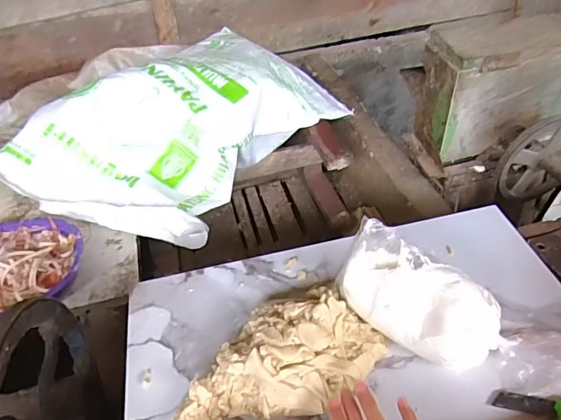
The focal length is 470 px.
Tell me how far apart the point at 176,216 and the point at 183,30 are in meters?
0.772

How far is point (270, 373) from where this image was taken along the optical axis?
427 millimetres

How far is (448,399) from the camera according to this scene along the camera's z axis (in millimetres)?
450

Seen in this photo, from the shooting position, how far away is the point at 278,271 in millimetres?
578

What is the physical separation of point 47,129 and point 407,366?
80.3 centimetres

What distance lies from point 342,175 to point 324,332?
0.850 metres

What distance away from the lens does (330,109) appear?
1.098m

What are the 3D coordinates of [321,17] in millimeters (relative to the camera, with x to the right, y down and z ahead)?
(135, -636, 1525)

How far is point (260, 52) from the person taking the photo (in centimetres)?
108.7

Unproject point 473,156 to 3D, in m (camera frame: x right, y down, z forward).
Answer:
(0.416, -0.115, 0.983)

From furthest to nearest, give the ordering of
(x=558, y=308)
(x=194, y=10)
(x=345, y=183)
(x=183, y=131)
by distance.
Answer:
(x=194, y=10), (x=345, y=183), (x=183, y=131), (x=558, y=308)

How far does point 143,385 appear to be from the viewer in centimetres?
48.5

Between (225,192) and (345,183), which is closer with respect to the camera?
(225,192)

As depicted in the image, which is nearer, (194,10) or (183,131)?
(183,131)

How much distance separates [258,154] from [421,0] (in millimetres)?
958

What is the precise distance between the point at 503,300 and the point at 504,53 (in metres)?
0.520

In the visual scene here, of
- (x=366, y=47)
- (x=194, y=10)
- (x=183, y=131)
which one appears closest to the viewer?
(x=183, y=131)

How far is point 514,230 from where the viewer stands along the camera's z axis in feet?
1.947

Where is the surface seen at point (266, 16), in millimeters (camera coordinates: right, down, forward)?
(-43, -612, 1472)

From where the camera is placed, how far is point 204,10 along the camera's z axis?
1.405 metres

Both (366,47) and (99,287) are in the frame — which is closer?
(99,287)

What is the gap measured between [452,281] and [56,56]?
4.189 ft

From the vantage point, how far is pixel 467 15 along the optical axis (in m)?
1.701
